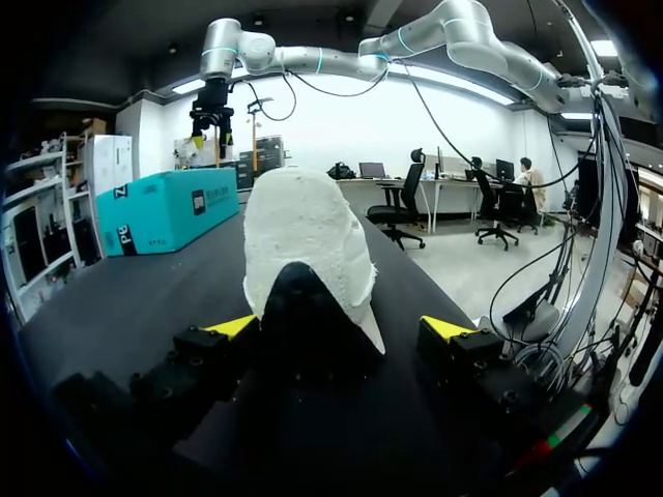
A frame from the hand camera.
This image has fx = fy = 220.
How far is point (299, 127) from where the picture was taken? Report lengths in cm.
Somewhere near 277.9cm.
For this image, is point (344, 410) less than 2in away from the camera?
no
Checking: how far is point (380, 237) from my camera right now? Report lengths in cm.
Maybe 38.0cm.
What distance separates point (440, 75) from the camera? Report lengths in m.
Point (440, 75) sits about 2.294m away.
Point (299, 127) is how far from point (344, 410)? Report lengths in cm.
Approximately 324.4cm.
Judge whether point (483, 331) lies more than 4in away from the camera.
no
